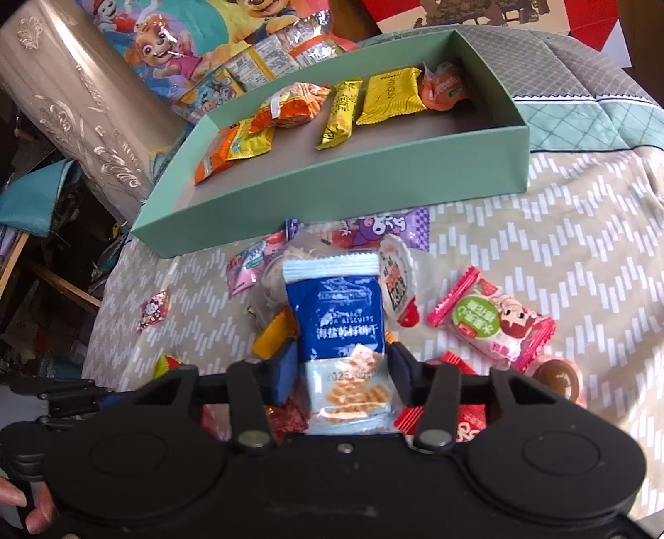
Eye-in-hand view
- farther one between the point at <575, 117> and the point at <98, 180>: The point at <98, 180>
- lens-to-point at <162, 144> distance: 59.6 cm
- the point at <148, 96> distance from lens: 49.8 cm
- the point at <460, 351> z-depth: 15.7 cm
